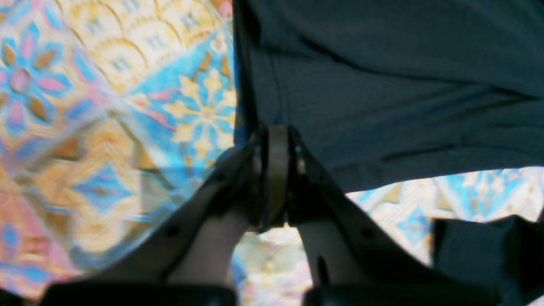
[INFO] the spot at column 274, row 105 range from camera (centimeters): 17.8
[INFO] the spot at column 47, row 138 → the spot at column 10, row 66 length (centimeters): 5.3
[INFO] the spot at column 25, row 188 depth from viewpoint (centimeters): 15.7
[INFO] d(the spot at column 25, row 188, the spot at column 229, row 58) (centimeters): 16.4
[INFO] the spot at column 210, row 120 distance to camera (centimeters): 17.4
